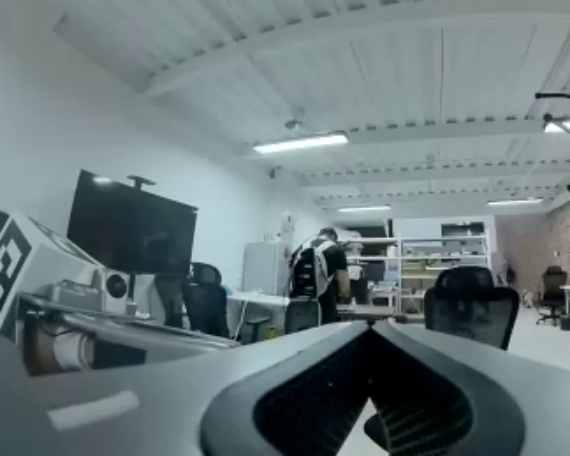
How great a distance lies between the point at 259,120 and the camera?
10.866 ft

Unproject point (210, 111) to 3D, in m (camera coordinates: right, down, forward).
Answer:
(-0.987, -1.405, 3.251)

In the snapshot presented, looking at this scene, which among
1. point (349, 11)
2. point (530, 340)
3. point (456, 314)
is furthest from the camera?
point (530, 340)

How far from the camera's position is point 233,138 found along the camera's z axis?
3909mm

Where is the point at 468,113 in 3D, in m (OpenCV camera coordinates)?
(1.981, -1.288, 2.291)

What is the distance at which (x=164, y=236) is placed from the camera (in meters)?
2.651

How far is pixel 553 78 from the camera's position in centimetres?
136.8

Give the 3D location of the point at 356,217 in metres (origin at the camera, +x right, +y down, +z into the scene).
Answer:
(1.398, -0.202, 5.178)

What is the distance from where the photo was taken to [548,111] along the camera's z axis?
71.00 inches

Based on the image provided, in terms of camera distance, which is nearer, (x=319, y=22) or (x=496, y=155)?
(x=319, y=22)

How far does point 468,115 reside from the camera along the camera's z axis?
2325mm

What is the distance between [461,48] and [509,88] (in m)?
0.800

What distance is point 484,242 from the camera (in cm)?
391.8

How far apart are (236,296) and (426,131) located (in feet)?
10.060

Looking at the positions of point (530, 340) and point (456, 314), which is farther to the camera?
point (530, 340)

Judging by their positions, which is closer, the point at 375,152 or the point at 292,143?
the point at 292,143

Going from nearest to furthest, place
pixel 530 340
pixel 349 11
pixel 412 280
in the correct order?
pixel 349 11
pixel 530 340
pixel 412 280

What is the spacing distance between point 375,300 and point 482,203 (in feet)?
8.988

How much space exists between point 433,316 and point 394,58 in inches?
80.72

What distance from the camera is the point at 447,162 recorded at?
11.891ft

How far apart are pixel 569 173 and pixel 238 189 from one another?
5.488 meters

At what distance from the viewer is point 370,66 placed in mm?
2023

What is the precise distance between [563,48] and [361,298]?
4372mm
